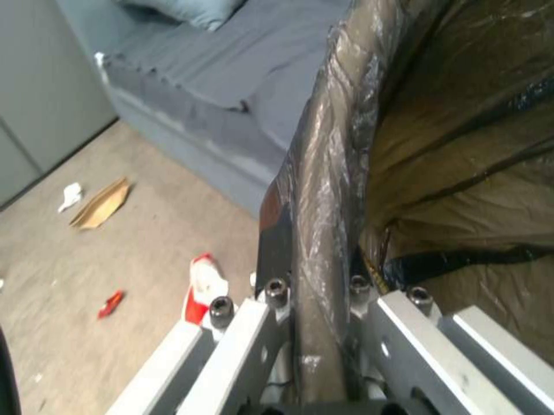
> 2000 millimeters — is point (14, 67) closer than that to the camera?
yep
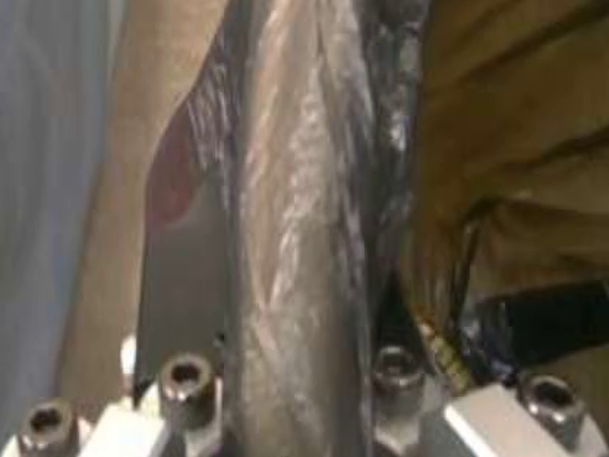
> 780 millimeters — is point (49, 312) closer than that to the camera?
yep
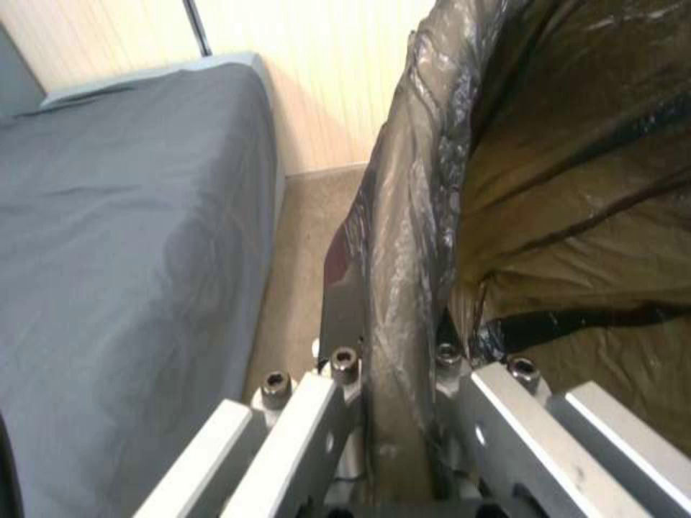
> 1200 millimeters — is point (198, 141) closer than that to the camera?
yep
